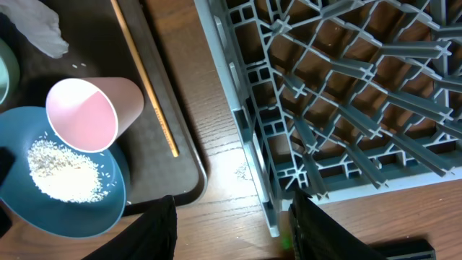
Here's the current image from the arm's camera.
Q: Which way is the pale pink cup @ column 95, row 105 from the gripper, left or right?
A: left
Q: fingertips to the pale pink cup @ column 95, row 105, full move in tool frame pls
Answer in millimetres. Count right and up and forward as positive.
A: -166, -21, 201
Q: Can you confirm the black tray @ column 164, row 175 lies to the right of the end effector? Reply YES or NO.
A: NO
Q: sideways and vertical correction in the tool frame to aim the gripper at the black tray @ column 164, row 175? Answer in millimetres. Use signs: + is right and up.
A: -97, -135
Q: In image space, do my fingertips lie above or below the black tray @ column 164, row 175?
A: below
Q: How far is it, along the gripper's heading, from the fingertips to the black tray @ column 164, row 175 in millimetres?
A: 213
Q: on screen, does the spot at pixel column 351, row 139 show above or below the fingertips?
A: above
